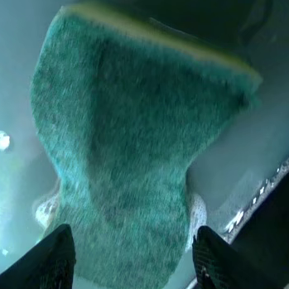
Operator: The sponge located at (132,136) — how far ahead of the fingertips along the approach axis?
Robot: 12 millimeters.
